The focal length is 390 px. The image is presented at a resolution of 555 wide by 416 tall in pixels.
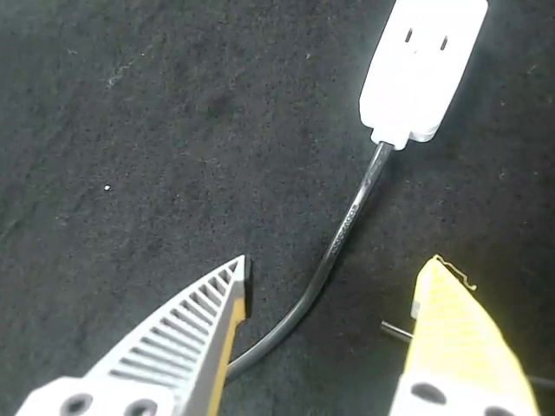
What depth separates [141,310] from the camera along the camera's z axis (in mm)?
163

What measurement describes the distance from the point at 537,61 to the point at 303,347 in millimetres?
134

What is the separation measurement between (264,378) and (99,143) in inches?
4.91

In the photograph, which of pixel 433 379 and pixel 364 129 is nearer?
pixel 433 379

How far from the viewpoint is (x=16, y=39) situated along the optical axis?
0.20m

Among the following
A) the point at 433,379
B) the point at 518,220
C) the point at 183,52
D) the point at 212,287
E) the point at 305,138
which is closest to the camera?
the point at 433,379

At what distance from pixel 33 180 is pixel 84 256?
0.05 metres

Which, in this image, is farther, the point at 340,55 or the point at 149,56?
the point at 149,56

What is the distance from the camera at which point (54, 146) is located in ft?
0.61

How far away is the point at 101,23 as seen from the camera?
19.4 centimetres

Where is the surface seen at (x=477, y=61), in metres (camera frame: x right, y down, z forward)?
(0.078, -0.053, 0.148)

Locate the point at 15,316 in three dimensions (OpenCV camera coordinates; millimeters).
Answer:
(-112, 51, 176)

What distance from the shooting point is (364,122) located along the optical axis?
0.479 ft

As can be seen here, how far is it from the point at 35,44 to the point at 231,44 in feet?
0.35

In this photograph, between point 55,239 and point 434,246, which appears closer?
point 434,246

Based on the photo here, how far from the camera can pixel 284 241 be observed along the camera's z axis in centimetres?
15.4

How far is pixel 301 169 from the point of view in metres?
0.16

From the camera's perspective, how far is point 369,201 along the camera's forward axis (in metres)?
0.15

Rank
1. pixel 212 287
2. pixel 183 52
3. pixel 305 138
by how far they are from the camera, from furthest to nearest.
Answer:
1. pixel 183 52
2. pixel 305 138
3. pixel 212 287

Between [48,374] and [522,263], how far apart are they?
0.620ft

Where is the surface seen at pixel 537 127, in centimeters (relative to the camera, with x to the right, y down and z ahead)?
(9.5, -2.6, 13.9)

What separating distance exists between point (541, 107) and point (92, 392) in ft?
0.53

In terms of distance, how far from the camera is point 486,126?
0.14 metres
